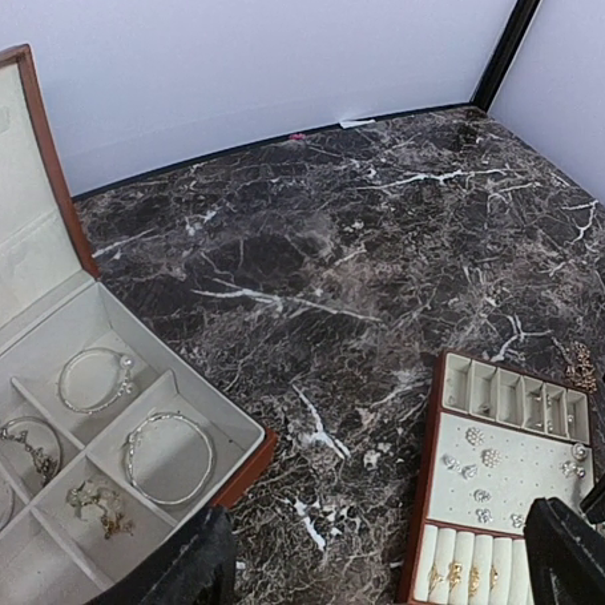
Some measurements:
The gripper is over the mixed jewelry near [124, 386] and must go to the marble. Which way across the image should it move, left or right?
1. left
2. right
=> 2
If a cursor moved straight across the picture from right to left, would it pass the marble before the mixed jewelry?
1. yes
2. no
=> 1
Which fits the blank to make this false, farther from or closer to: 'the marble is ___ the camera than the mixed jewelry'?
1. farther from
2. closer to
=> 2
If you slide a card upward over the picture from the bottom, which of the mixed jewelry or the marble disappears sooner?
1. the mixed jewelry
2. the marble
=> 1
Suppose a robot drags the box near [35, 305] a little to the left. Relative to the image, is that toward the centre or away from the centre?
1. away from the centre
2. toward the centre
=> 1
If pixel rows were numbered from the bottom of the photo upward, which of the marble or the mixed jewelry would sit on a higher-numbered row?
1. the mixed jewelry
2. the marble
=> 2
